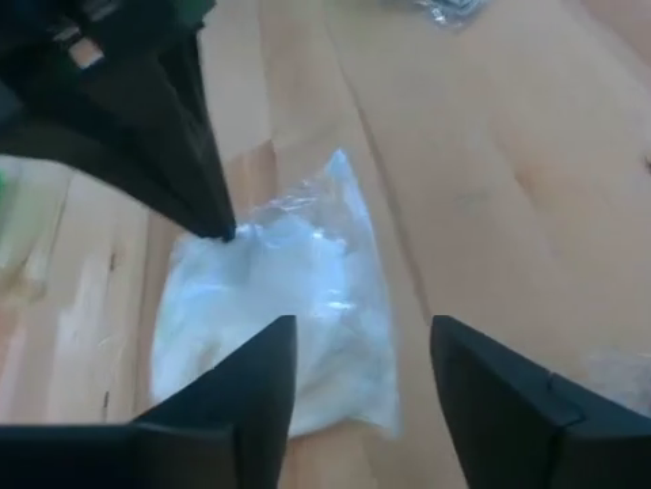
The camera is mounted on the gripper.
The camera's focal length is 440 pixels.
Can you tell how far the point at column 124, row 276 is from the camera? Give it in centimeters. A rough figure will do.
About 22 centimeters
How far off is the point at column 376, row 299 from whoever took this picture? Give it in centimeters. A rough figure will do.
About 15 centimeters
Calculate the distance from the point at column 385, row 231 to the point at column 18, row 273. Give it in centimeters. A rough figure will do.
About 24 centimeters
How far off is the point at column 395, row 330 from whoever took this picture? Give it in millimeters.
About 139 millimeters
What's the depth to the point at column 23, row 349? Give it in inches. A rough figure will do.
About 9 inches
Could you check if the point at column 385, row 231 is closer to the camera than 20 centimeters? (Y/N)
Y
